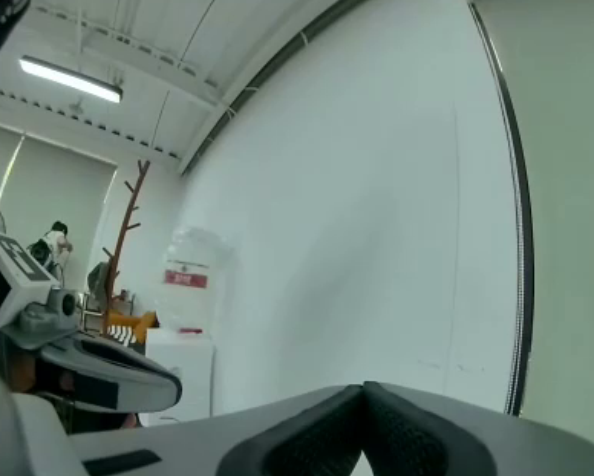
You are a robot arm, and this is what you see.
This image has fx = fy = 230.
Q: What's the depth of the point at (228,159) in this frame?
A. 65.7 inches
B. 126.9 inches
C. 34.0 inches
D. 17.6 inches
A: A
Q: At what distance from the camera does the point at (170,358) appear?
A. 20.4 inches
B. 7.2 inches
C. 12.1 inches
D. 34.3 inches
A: D
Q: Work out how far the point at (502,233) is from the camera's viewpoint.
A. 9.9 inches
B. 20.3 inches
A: A
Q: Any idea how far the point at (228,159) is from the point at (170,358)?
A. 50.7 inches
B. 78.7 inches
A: A
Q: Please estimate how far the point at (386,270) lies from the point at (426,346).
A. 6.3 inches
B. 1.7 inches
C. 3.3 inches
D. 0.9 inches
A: A
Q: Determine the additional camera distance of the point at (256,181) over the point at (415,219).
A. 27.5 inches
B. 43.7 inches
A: A
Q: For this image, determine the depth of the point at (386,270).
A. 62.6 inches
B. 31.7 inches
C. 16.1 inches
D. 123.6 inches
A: C
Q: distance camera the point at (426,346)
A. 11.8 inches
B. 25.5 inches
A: A
